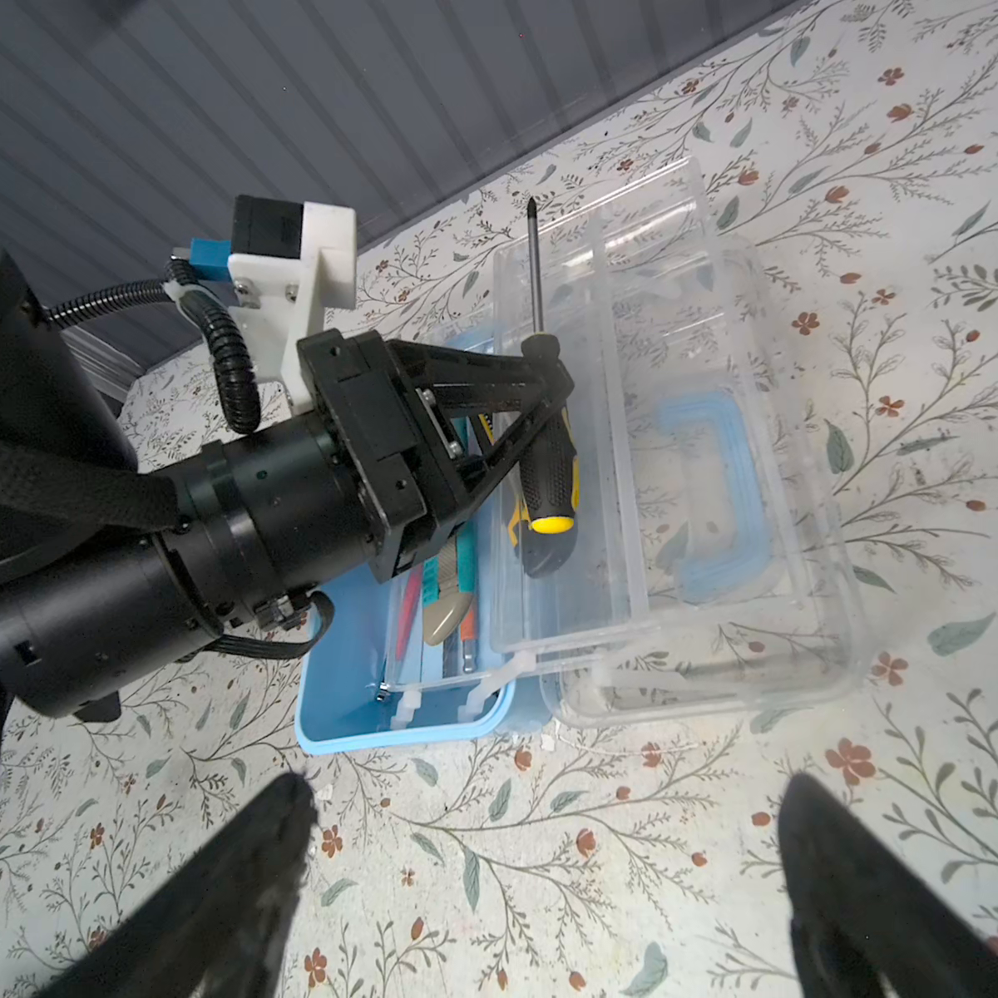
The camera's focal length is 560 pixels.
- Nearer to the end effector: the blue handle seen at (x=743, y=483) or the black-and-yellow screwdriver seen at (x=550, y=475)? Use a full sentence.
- If you compare the black-and-yellow screwdriver seen at (x=550, y=475) and the blue handle seen at (x=743, y=483), the one nearest the gripper jaws is the black-and-yellow screwdriver.
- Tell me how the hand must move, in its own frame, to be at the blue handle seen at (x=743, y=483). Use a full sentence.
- In the end effector's own frame, reaching the blue handle seen at (x=743, y=483) takes a move of 5.0 inches to the right, 2.7 inches down and 9.8 inches forward.
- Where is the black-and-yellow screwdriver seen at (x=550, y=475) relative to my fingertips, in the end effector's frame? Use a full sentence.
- In the end effector's own frame, reaching the black-and-yellow screwdriver seen at (x=550, y=475) takes a move of 0.2 inches to the right, 0.8 inches down and 6.5 inches forward.
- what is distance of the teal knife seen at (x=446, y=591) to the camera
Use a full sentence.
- The teal knife seen at (x=446, y=591) appears at a camera distance of 12.1 inches.
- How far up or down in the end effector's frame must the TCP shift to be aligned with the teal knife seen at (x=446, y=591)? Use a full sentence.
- The up/down move of the end effector in its own frame that lines it up with the teal knife seen at (x=446, y=591) is 3.9 inches down.
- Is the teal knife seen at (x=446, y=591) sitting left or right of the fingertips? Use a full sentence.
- To bring the tool in line with the teal knife seen at (x=446, y=591), nudge it left.
